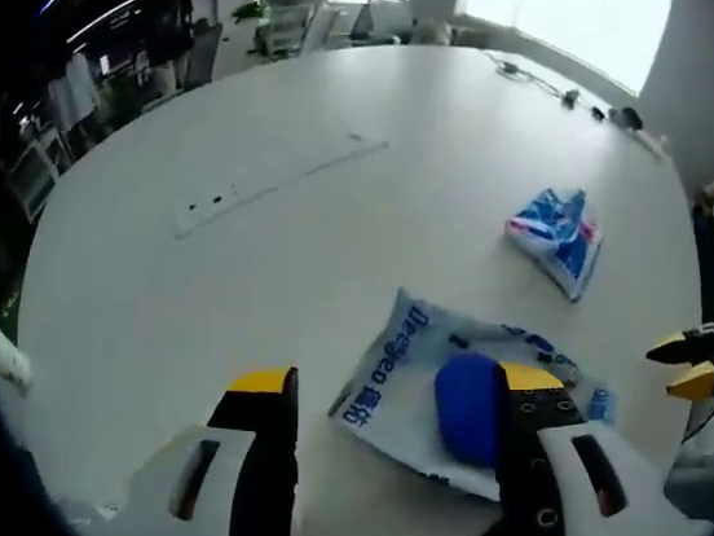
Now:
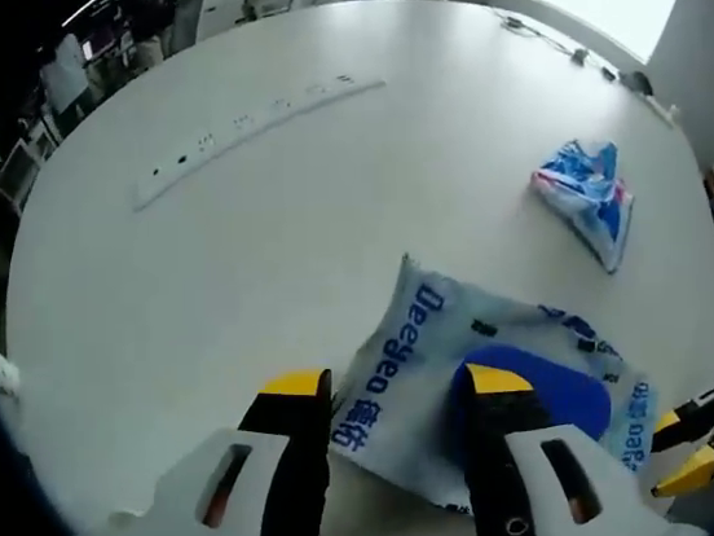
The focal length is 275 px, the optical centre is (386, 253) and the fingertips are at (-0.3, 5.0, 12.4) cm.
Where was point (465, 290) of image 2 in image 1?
[445, 313]
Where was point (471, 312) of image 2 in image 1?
[449, 329]
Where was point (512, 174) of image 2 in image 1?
[491, 221]
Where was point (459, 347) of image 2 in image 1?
[439, 355]
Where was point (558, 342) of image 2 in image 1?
[520, 354]
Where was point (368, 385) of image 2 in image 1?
[372, 376]
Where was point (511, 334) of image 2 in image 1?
[481, 347]
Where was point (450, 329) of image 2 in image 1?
[433, 341]
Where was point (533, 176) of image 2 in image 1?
[506, 224]
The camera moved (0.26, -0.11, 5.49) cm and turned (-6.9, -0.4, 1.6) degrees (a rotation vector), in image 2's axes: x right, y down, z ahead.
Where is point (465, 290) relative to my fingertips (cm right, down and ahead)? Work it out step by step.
Same point in image 1: (445, 313)
Lens distortion: small
With the camera's turn undone = (445, 313) rotated by (6.9, 0.4, -1.6) degrees = (447, 277)
Shift in x = 447 − 465 = -18 px
Pixels from centre = 447 − 386 = 61 px
Depth = (focal length × move right − pixels from centre × move ahead) ÷ shift = (275 × 0.26 − 61 × 5.49) ÷ (-18) = (71.5 − 334.89) ÷ (-18) = -263.39 ÷ (-18) = 14.6 cm
Right of the camera = (x − centre x) × depth ÷ focal length = (465 − 386) × 14.6 ÷ 275 = 4.2 cm
Down from the camera = (y − centre y) × depth ÷ focal length = (290 − 253) × 14.6 ÷ 275 = 2.0 cm
Offset = (right, down, depth) − fingertips = (4.2, 2.0, 14.6) − (-0.3, 5.0, 12.4) = (4.5, -3.0, 2.2) cm
Between the fingers? no
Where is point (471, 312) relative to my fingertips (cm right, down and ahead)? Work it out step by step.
Same point in image 1: (449, 329)
Lens distortion: small
With the camera's turn undone = (449, 329) rotated by (6.9, 0.4, -1.6) degrees = (451, 293)
Shift in x = 451 − 471 = -20 px
Pixels from centre = 451 − 386 = 65 px
Depth = (focal length × move right − pixels from centre × move ahead) ÷ shift = (275 × 0.26 − 65 × 5.49) ÷ (-20) = (71.5 − 356.85) ÷ (-20) = -285.35 ÷ (-20) = 14.3 cm
Right of the camera ≈ 4.6 cm
Down from the camera ≈ 3.3 cm
Offset = (right, down, depth) − fingertips = (4.6, 3.3, 14.3) − (-0.3, 5.0, 12.4) = (4.9, -1.7, 1.9) cm
Between the fingers? no
